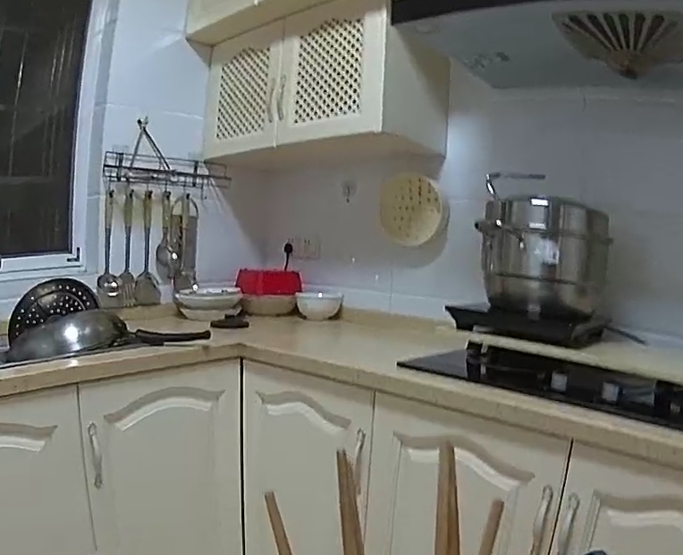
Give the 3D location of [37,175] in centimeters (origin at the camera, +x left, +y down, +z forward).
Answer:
(92.3, -36.0, 150.6)

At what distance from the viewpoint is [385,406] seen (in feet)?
3.40

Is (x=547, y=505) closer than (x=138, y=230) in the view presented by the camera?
Yes

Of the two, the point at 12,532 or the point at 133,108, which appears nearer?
the point at 12,532

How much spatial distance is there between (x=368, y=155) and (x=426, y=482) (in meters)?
1.03

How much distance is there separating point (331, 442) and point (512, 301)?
484 millimetres

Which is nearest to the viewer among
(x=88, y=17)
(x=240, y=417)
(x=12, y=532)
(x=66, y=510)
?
(x=12, y=532)

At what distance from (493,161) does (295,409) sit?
34.52 inches

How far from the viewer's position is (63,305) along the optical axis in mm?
1255

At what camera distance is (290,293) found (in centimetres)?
186.2

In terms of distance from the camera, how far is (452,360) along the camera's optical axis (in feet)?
3.82

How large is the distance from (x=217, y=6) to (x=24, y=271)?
1024 mm

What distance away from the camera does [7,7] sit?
134.8cm

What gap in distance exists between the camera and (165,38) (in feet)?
5.59

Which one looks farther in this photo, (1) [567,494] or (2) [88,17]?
(2) [88,17]

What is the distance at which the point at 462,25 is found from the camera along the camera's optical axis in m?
1.08

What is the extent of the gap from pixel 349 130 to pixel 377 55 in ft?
0.71

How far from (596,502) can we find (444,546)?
0.70 meters

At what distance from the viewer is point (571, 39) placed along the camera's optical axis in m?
1.09

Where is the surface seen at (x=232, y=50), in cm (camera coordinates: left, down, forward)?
(36.0, -79.2, 175.6)

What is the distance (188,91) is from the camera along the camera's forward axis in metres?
1.79

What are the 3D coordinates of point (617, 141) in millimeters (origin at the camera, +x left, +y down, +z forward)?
(-697, -384, 1276)

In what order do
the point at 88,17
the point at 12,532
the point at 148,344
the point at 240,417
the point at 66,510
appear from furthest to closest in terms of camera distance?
the point at 88,17 > the point at 240,417 > the point at 148,344 > the point at 66,510 > the point at 12,532
